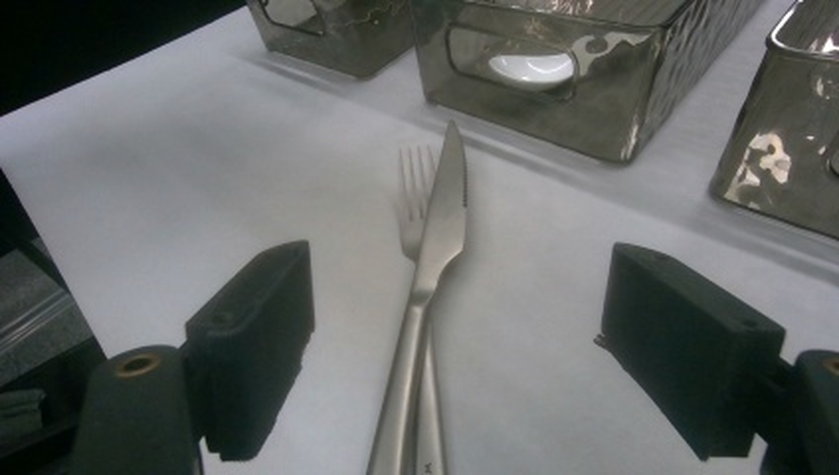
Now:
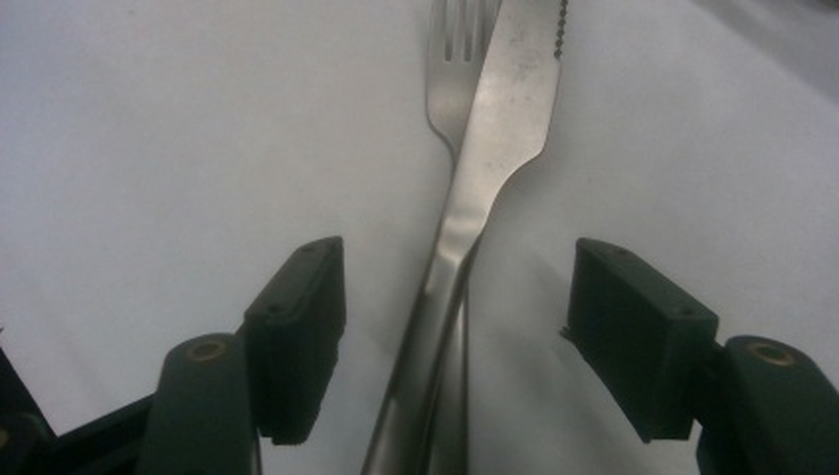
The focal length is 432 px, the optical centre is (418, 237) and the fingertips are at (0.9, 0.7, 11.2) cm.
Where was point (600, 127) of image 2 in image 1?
[502, 241]
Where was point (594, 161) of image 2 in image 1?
[502, 257]
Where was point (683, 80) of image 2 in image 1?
[545, 211]
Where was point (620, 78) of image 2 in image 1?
[509, 216]
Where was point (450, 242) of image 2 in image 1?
[416, 300]
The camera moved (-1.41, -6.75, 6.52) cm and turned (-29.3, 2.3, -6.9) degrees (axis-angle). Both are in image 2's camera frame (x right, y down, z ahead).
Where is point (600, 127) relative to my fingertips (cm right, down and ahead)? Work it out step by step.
Match in image 1: (502, 241)
Lens distortion: small
Corrected for the turn = (502, 241) rotated by (29.3, -2.3, 6.9) degrees = (507, 13)
Disparity in y = 13 - 127 = -114 px
Pixels from centre = 13 - 237 = -224 px
Depth = (focal length · move down - pixels from centre · move ahead) / disparity = (432 · (-6.75) - (-224) · 6.52) / (-114) = (-2916 - (-1460.48)) / (-114) = -1455.52 / (-114) = 12.8 cm
Right of the camera = (x - centre x) · depth / focal length = (600 - 418) · 12.8 / 432 = 5.4 cm
Down from the camera = (y - centre y) · depth / focal length = (127 - 237) · 12.8 / 432 = -3.3 cm
From the fingertips = (right, down, depth) - fingertips = (5.4, -3.3, 12.8) - (0.9, 0.7, 11.2) = (4.5, -4.0, 1.6) cm
Between the fingers? no
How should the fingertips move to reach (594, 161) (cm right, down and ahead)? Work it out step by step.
Match in image 1: (502, 257)
Lens distortion: small
Corrected for the turn = (502, 257) rotated by (29.3, -2.3, 6.9) degrees = (503, 32)
Disparity in y = 32 - 161 = -129 px
Pixels from centre = 32 - 237 = -205 px
Depth = (focal length · move down - pixels from centre · move ahead) / disparity = (432 · (-6.75) - (-205) · 6.52) / (-129) = (-2916 - (-1336.6)) / (-129) = -1579.4 / (-129) = 12.2 cm
Right of the camera = (x - centre x) · depth / focal length = (594 - 418) · 12.2 / 432 = 5.0 cm
Down from the camera = (y - centre y) · depth / focal length = (161 - 237) · 12.2 / 432 = -2.1 cm
From the fingertips = (right, down, depth) - fingertips = (5.0, -2.1, 12.2) - (0.9, 0.7, 11.2) = (4.1, -2.8, 1.0) cm
Between the fingers? no
